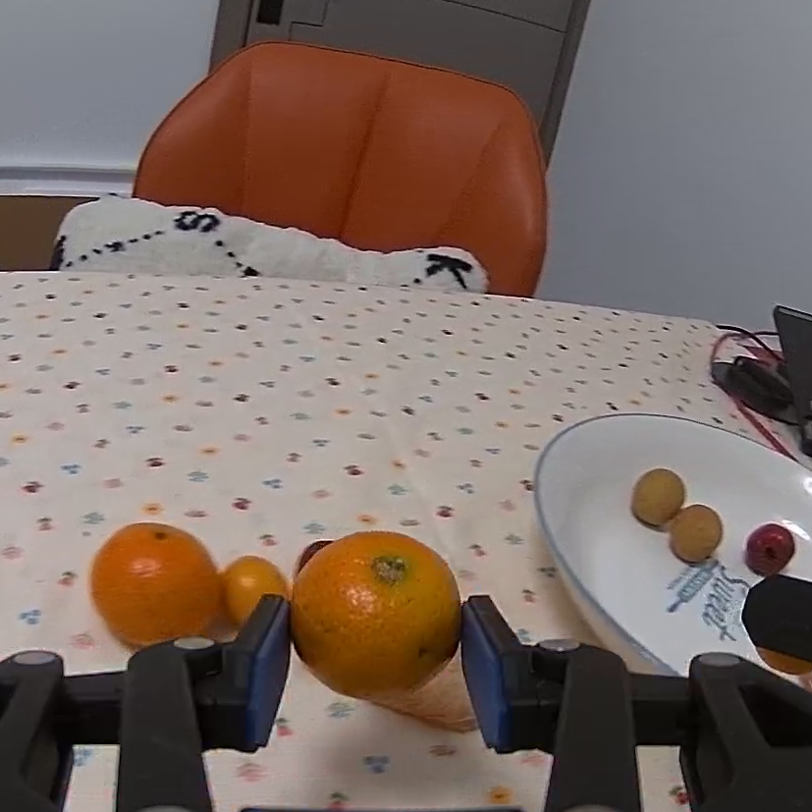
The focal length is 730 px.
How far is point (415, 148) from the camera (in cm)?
80.4
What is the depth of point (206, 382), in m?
0.379
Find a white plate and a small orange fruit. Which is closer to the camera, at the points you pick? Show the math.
White plate: pixel (657, 609), depth ≈ 28.4 cm
Small orange fruit: pixel (252, 569), depth ≈ 23.9 cm
Comparison: 23.9 < 28.4
Answer: small orange fruit
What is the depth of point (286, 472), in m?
0.325
